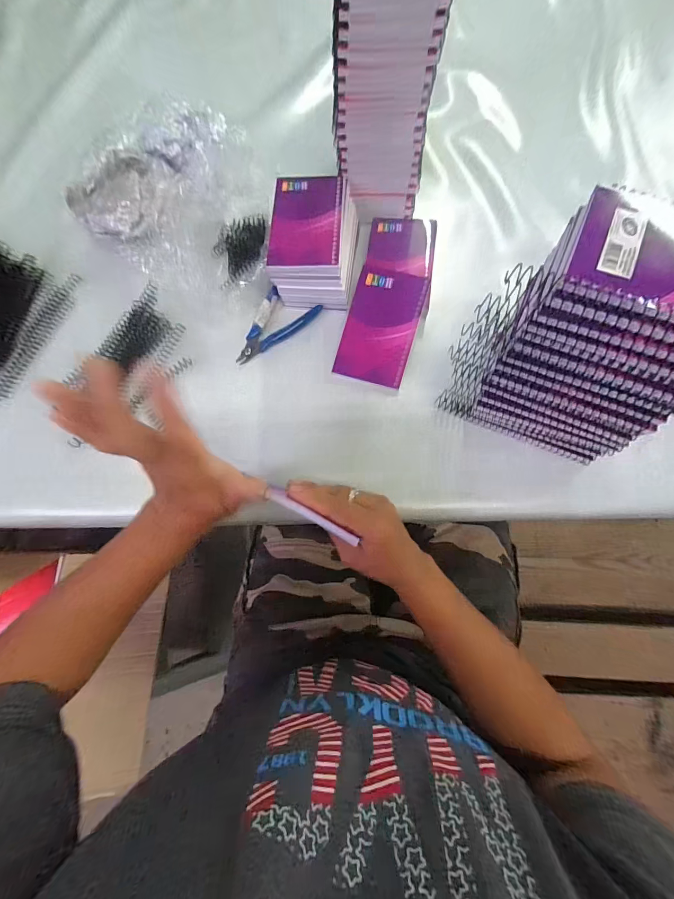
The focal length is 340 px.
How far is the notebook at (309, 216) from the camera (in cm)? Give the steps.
Opposite edges: (304, 177), (304, 267)
True span ≈ 10.3 cm
Apparent span = 267 - 177 = 90 px
Distance = focal length · true span / apparent span = 340 · 10.3 / 90 = 38.9 cm
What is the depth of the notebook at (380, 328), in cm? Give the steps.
Opposite edges: (397, 272), (365, 382)
True span ≈ 13.0 cm
Apparent span = √((397 - 365)² + (382 - 272)²) = 115 px
Distance = focal length · true span / apparent span = 340 · 13.0 / 115 = 38.4 cm
